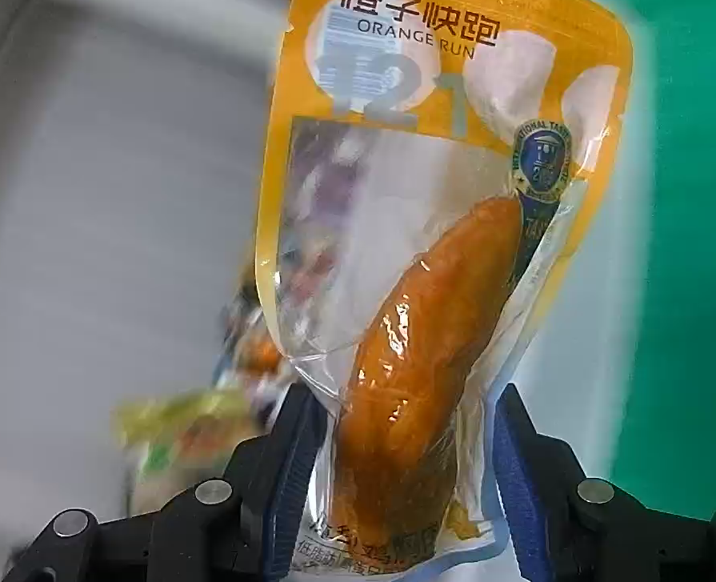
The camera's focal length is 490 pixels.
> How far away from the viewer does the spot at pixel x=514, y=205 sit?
The spot at pixel x=514, y=205 sits about 9.3 centimeters away.
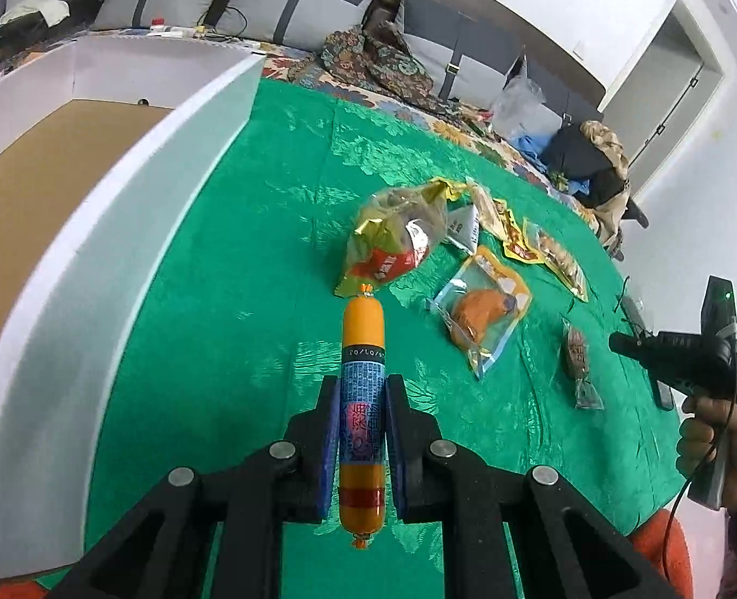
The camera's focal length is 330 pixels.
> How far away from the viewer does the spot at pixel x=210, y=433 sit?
The spot at pixel x=210, y=433 sits about 16.2 centimeters away.
